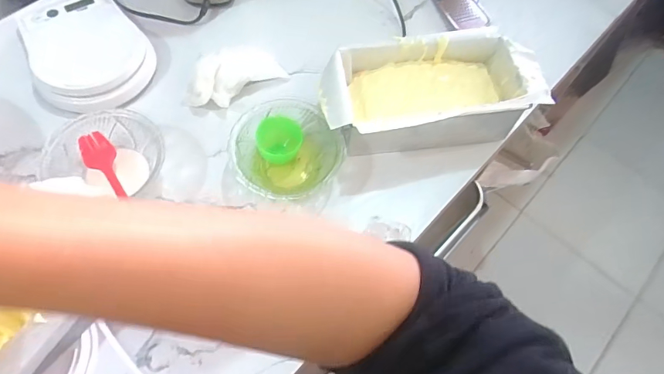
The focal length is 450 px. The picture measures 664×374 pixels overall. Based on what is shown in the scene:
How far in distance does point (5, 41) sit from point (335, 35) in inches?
17.34

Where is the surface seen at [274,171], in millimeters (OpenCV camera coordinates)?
(-68, -18, 529)

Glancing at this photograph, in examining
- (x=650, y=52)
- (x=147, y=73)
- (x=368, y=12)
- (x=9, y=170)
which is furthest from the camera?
(x=650, y=52)

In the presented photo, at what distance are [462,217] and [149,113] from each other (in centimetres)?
42.5

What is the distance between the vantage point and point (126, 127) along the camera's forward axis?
1.656 feet

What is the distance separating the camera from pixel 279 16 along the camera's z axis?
65.1cm

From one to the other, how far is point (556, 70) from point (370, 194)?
331 mm

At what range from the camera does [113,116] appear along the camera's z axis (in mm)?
498

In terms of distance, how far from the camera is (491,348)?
0.189 meters

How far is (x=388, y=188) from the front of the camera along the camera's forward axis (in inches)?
20.66

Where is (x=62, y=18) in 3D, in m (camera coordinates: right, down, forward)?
(-0.350, -0.219, 0.581)

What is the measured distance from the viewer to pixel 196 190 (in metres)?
0.510

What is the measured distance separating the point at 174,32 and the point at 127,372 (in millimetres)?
435

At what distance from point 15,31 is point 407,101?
519mm

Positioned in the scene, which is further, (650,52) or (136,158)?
(650,52)

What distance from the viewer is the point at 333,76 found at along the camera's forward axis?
1.657 ft

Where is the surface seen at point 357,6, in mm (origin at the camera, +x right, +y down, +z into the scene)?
(37, -266, 660)

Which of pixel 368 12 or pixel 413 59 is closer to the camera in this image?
pixel 413 59

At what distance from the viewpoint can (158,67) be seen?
1.908 feet

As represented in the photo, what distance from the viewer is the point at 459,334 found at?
0.191 meters

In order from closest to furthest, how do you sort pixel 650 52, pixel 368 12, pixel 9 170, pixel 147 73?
pixel 9 170, pixel 147 73, pixel 368 12, pixel 650 52

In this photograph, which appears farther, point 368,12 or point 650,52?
point 650,52

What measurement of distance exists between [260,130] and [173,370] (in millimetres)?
266
